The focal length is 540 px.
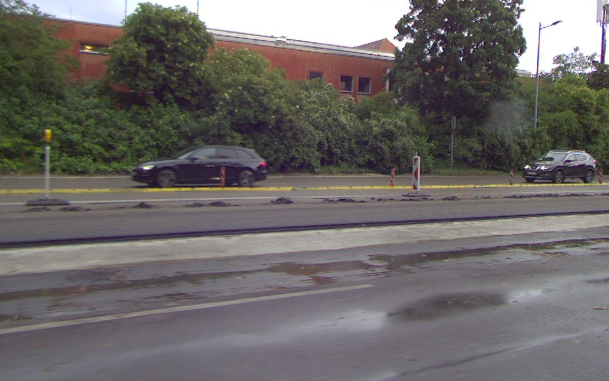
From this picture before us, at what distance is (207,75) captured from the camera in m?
28.1

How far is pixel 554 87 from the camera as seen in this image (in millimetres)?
39925

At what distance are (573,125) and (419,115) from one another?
12.4 metres

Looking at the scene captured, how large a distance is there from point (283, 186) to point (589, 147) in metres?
29.4

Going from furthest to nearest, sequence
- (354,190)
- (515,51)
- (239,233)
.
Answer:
(515,51) → (354,190) → (239,233)

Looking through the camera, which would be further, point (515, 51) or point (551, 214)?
point (515, 51)

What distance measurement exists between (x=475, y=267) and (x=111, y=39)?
2474 cm

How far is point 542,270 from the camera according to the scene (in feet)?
23.4

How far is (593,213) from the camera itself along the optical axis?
14250 mm

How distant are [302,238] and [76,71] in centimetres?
2618

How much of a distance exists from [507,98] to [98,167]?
23681 millimetres

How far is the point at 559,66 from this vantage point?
142 ft

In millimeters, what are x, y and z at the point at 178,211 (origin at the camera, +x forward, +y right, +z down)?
(10938, -2557, 401)

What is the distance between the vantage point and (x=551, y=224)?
1212 cm

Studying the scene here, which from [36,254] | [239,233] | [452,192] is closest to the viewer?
[36,254]

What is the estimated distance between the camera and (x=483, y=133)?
33.4 meters

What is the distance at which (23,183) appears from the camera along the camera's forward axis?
16.9 meters

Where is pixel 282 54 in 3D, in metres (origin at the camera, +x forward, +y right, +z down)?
(35.95, -1.48, -8.84)

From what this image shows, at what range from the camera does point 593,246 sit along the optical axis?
9202 millimetres

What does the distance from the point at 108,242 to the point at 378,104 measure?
25.3m

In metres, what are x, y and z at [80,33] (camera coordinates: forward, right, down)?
(30.50, -12.92, -8.72)

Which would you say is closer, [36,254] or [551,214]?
[36,254]

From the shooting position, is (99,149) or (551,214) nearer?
(551,214)
